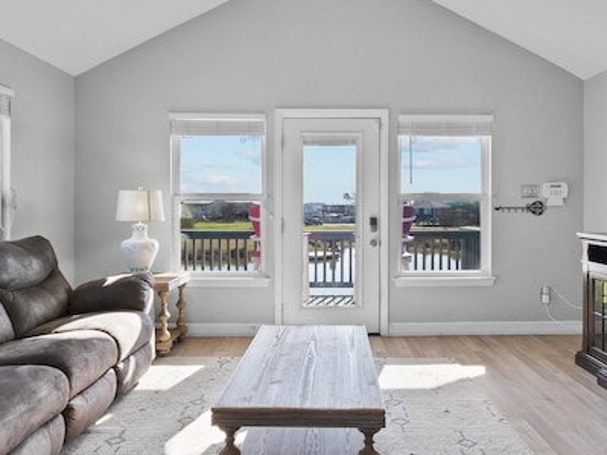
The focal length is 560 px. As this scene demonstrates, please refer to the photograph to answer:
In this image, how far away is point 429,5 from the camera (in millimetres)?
4950

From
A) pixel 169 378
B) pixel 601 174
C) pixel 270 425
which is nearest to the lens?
pixel 270 425

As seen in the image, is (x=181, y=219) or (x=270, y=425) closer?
(x=270, y=425)

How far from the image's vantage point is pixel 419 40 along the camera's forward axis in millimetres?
4971

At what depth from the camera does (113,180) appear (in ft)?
16.8

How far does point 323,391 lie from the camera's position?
2207 millimetres

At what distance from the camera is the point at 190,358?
439cm

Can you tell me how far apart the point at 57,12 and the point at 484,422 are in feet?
12.7

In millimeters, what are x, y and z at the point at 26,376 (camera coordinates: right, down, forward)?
(-1153, 623, 2390)

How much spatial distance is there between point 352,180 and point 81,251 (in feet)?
8.30

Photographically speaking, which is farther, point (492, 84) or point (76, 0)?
point (492, 84)

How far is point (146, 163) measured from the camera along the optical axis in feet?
16.7

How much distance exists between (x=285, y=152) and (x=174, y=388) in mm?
2298

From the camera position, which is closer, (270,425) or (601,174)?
(270,425)

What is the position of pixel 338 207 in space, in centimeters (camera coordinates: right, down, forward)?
(32, -18, 506)

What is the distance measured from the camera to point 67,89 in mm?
4969

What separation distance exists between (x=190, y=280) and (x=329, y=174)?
5.19 feet

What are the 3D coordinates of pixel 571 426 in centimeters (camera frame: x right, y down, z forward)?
(145, 108, 296)

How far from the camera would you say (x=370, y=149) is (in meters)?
5.00

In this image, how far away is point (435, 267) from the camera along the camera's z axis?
5.13 meters

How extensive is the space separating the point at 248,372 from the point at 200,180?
2958 mm

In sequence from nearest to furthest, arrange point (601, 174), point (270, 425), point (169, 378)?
point (270, 425), point (169, 378), point (601, 174)

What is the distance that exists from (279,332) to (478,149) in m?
2.83
